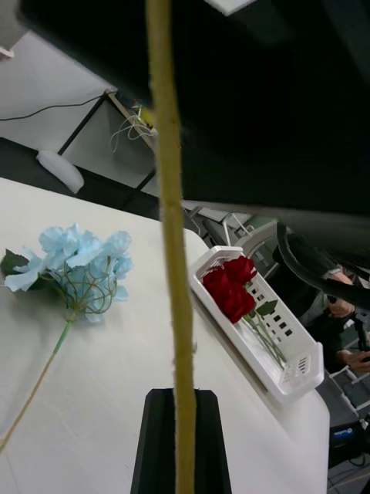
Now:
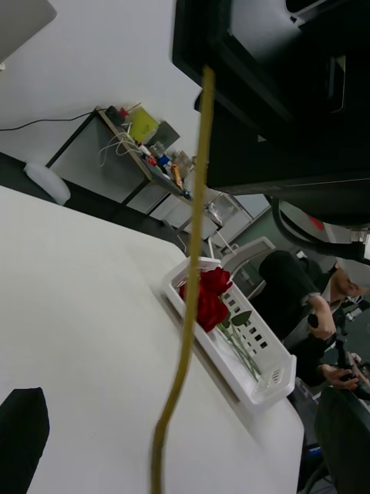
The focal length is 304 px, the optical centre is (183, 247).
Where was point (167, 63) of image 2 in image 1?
hidden
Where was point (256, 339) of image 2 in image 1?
[280, 326]
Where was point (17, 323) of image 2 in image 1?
[53, 328]
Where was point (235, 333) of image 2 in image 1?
[260, 322]
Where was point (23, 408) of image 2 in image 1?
on the gripper
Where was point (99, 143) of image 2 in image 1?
[110, 128]
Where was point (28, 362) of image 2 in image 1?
[68, 368]
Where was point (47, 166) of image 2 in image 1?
[59, 153]
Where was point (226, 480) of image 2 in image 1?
[261, 473]
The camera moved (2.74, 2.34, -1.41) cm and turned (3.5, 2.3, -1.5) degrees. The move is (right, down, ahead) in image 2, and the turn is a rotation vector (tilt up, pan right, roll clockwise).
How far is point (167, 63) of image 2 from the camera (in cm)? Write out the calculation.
In image 1: hidden, so can't triangulate
Depth ≈ 222.0 cm
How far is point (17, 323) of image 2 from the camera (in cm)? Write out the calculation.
In image 1: (53, 328)
Lens distortion: small
Without the rotation = (53, 328) rotated by (-3.5, -2.3, 1.5) degrees = (33, 346)
Parallax in y = 346 - 323 = 23 px
Pixels from centre = 346 - 247 = 99 px
Depth = (focal length * move down - pixels from centre * move ahead) / parallax = (304 * 2.34 - 99 * (-1.41)) / 23 = (711.36 - (-139.59)) / 23 = 850.95 / 23 = 37.0 cm
